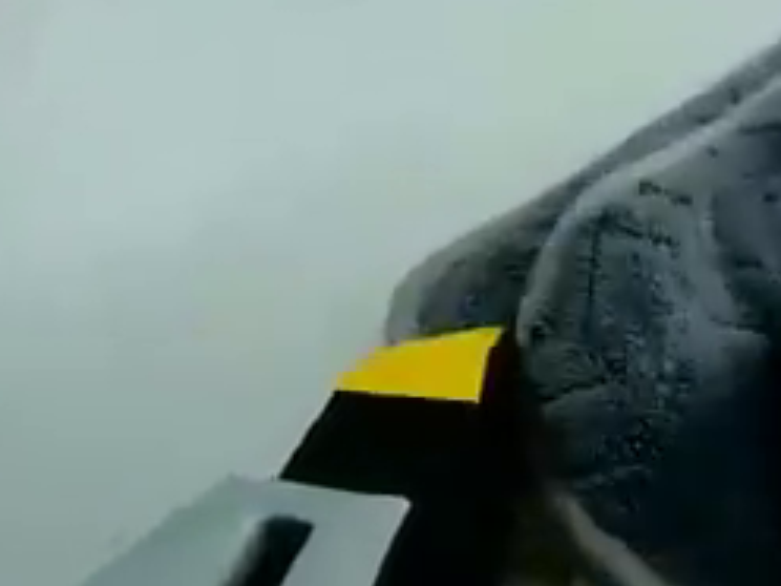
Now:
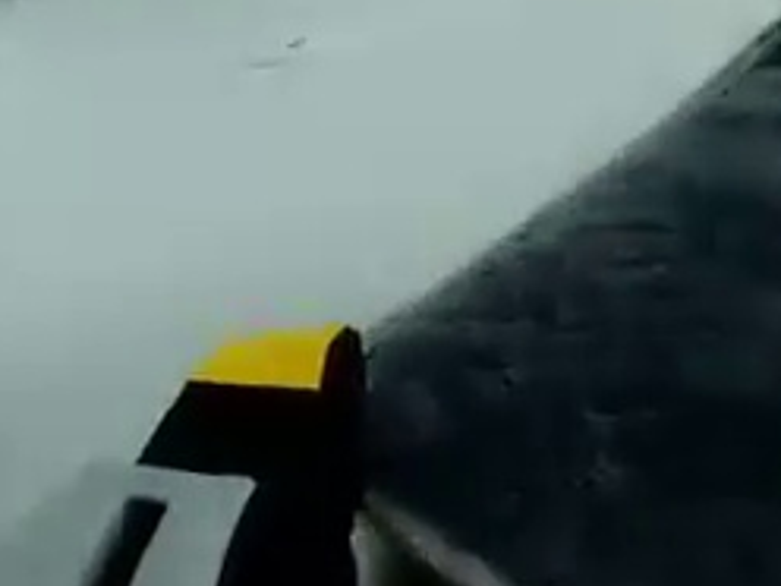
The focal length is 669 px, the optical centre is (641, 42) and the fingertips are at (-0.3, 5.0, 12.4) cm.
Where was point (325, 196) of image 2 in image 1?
[412, 119]
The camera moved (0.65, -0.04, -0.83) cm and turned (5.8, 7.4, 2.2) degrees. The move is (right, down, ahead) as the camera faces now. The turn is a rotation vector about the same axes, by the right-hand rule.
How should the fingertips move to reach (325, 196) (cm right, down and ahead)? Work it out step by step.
In image 1: (412, 119)
Lens distortion: too large to triangulate
Depth by eye ≈ 23.5 cm
Right of the camera ≈ -12.3 cm
Down from the camera ≈ 6.0 cm
From the fingertips = (right, down, depth) − fingertips = (-12.3, 6.0, 23.5) − (-0.3, 5.0, 12.4) = (-12.0, 1.0, 11.1) cm
Would closing now pinch that exact spot? no
